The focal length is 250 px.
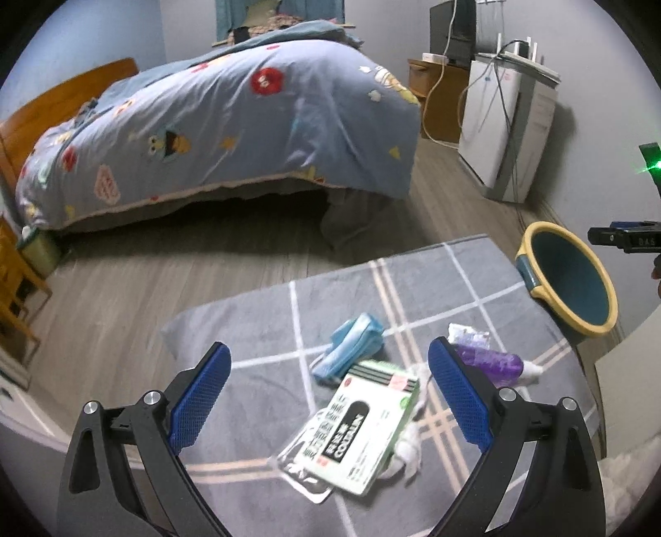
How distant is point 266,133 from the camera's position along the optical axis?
512mm

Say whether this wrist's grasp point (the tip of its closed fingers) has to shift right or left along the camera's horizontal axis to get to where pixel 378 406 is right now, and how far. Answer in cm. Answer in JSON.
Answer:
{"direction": "right", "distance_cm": 4.3}

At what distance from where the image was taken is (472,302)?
12.35 inches

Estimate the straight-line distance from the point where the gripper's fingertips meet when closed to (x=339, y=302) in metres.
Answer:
0.195

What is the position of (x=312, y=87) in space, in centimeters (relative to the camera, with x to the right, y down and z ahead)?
(-4.0, -40.2, 44.4)

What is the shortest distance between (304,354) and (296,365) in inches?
0.67

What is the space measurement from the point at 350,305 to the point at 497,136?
0.919 metres

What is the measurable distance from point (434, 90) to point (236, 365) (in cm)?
154.9

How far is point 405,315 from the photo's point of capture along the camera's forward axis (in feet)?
1.018

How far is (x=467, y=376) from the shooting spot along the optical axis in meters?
0.079

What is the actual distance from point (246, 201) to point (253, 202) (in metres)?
0.030

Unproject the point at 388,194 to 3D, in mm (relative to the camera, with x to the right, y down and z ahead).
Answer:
(142, -195, 601)

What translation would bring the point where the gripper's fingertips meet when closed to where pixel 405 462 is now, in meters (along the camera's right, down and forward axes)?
(0.067, 0.134, 0.043)

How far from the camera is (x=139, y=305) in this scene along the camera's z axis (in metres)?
0.598

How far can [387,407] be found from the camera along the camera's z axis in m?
0.204

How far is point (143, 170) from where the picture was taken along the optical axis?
563mm

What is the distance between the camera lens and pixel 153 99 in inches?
17.89

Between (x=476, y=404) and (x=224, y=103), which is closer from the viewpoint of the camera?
(x=476, y=404)

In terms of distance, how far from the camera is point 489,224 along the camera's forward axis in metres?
0.780

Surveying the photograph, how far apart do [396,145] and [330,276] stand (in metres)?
0.365

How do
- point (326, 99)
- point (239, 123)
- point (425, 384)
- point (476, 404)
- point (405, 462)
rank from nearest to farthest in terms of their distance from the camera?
1. point (476, 404)
2. point (405, 462)
3. point (425, 384)
4. point (326, 99)
5. point (239, 123)

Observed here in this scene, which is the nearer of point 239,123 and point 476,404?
point 476,404

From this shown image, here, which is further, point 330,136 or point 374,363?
point 330,136

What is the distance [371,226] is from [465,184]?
0.563 m

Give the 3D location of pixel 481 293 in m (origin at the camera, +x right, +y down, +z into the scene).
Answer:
(0.218, 0.029, 0.322)

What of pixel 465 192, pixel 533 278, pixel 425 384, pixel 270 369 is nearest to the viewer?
pixel 425 384

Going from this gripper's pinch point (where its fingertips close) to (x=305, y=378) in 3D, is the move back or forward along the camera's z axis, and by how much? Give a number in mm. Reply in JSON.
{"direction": "forward", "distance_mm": 133}
